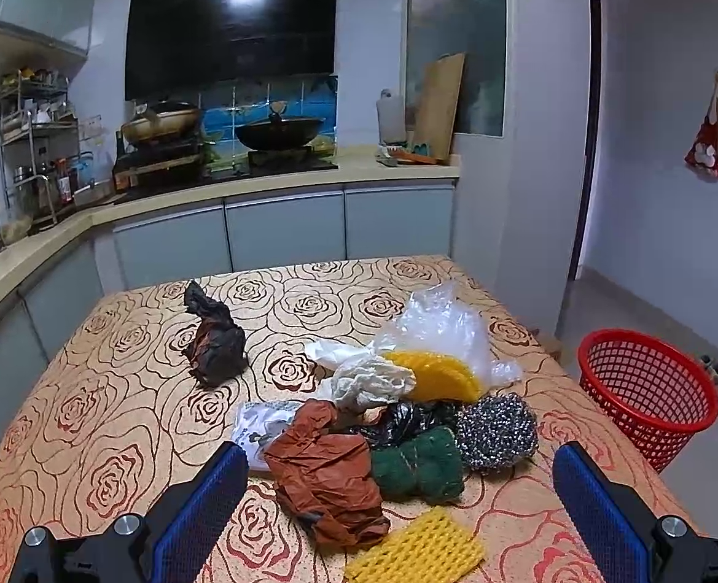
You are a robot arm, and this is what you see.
Relative to the camera, pixel (628, 524) sits at a depth of 5.5 cm.
Relative to the camera, pixel (345, 342) sits at a depth of 42.6 cm.
Relative to the camera, pixel (553, 348) sits at a depth of 112.0 cm.
Relative to the camera, pixel (539, 137) sits at a depth of 92.2 cm.
Relative to the camera, pixel (484, 458) sits at a depth of 23.3 cm.
Relative to the camera, pixel (325, 396) sits at a depth of 27.8 cm.
The distance between the lens and pixel (344, 416) is 27.6 cm.
